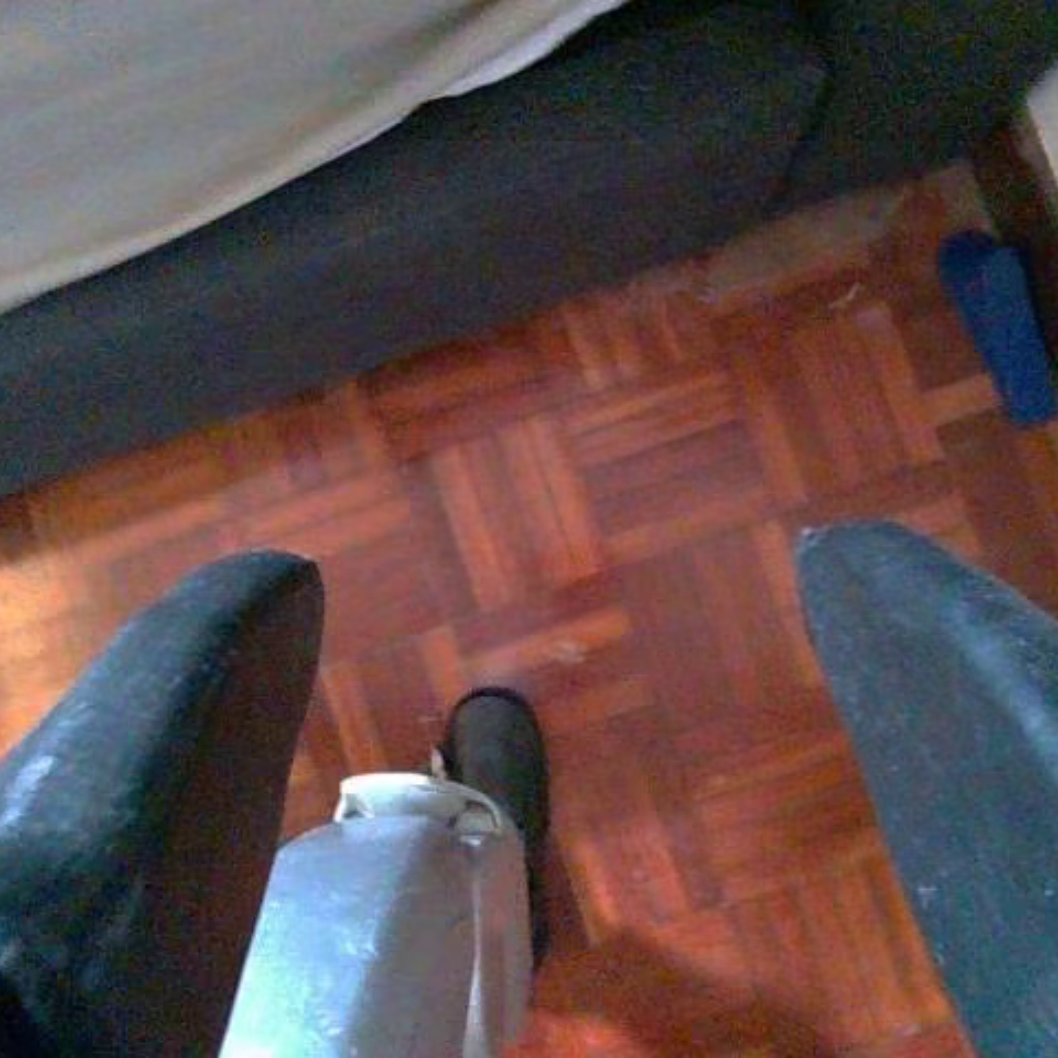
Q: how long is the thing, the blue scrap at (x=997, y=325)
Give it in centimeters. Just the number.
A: 15.5
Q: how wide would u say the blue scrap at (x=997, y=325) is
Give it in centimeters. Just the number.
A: 4.8
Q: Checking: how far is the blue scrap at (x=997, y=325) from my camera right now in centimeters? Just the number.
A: 66.1
